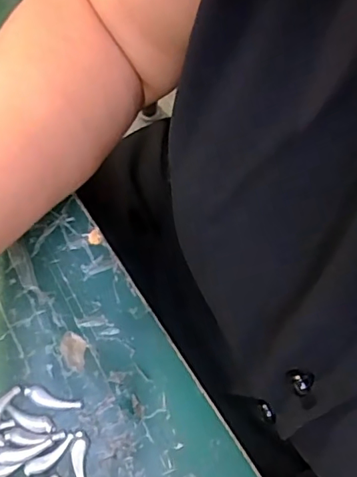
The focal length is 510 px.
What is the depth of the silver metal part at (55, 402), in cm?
27.4
